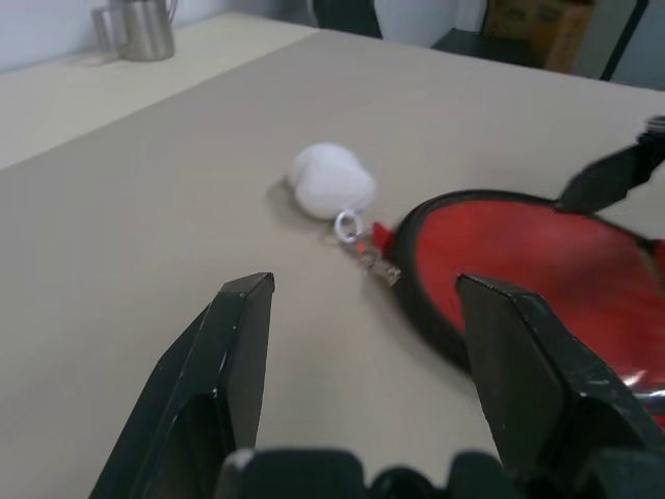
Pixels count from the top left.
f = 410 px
From the image, the width of the pom-pom is estimated at 5.4 cm.
